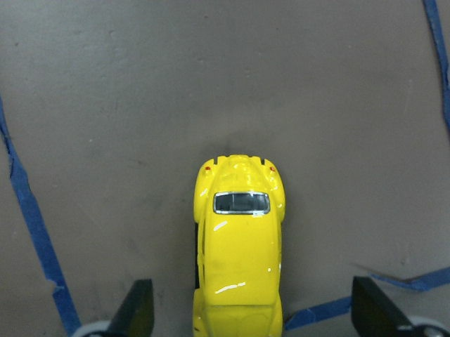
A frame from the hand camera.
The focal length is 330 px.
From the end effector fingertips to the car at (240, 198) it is 46mm.
